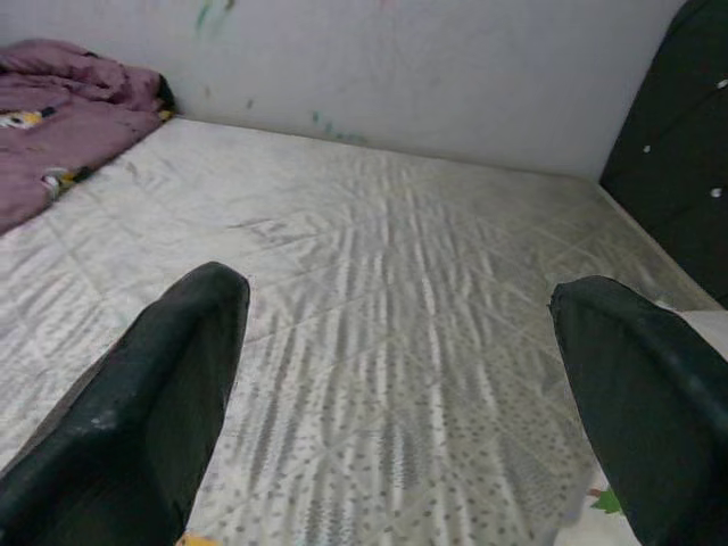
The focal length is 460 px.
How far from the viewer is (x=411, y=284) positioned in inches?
29.99

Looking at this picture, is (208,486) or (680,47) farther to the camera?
(680,47)

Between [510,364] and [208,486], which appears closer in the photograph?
[208,486]

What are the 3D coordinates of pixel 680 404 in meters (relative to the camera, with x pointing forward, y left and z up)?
(0.065, -0.044, -0.019)

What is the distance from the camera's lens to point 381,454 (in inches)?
19.49

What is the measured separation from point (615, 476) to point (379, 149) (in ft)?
3.995

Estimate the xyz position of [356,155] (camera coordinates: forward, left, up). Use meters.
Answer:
(1.194, 0.015, 0.289)

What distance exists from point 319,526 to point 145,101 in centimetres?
107.7

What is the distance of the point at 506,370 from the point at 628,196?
74.1cm

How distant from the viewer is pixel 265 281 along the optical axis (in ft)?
2.340

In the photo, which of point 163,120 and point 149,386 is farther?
point 163,120

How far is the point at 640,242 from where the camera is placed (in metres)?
1.009

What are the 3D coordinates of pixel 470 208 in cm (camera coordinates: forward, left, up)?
(103.0, -23.8, 13.1)

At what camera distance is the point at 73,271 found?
67.5cm

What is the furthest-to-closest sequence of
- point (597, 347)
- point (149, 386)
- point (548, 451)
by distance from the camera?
point (548, 451) → point (597, 347) → point (149, 386)

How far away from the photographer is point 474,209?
102.9cm

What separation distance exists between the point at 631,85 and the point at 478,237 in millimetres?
620

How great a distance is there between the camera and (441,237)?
90.7 cm

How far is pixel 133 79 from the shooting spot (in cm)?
113.5

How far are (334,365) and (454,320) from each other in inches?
8.29

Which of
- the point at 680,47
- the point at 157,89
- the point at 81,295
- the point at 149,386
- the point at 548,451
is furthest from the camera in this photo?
the point at 157,89

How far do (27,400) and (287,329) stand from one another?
29.2 centimetres

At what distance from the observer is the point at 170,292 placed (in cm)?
7.8
